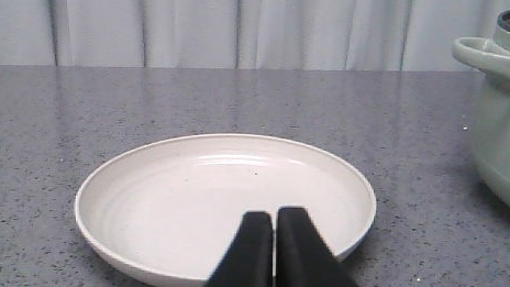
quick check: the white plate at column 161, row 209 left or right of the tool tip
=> left
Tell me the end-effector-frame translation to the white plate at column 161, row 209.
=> 7.1 cm to the left; 13.3 cm down; 22.8 cm forward
